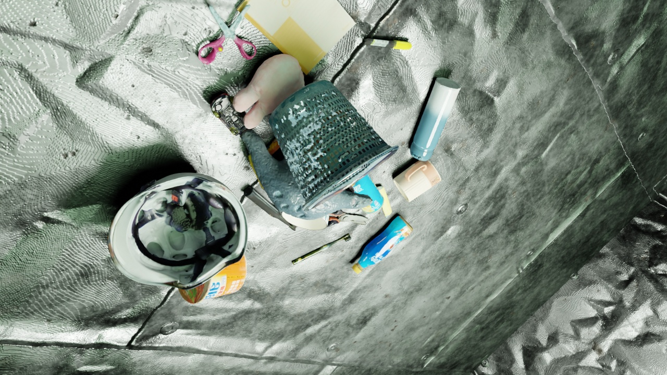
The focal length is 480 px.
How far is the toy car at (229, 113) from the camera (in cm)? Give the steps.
Edge pixels: (216, 96), (239, 134)
True span parallel to the image plane ≈ 8.7 cm
Apparent span = √((239 - 216)² + (134 - 96)²) = 44 px
Depth = focal length × true span / apparent span = 480 × 8.7 / 44 = 94.9 cm
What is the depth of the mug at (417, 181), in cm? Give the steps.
Edge pixels: (399, 191), (435, 167)
True span parallel to the image plane ≈ 11.8 cm
Apparent span = √((435 - 399)² + (191 - 167)²) = 43 px
Depth = focal length × true span / apparent span = 480 × 11.8 / 43 = 131.7 cm
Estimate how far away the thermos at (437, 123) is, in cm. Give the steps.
Edge pixels: (449, 79), (418, 159)
True span parallel to the image plane ≈ 22.0 cm
Apparent span = √((449 - 418)² + (159 - 79)²) = 86 px
Depth = focal length × true span / apparent span = 480 × 22.0 / 86 = 122.8 cm
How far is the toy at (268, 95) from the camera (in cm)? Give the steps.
Edge pixels: (237, 111), (297, 60)
True span parallel to the image plane ≈ 15.5 cm
Apparent span = √((297 - 237)² + (111 - 60)²) = 79 px
Depth = focal length × true span / apparent span = 480 × 15.5 / 79 = 94.2 cm
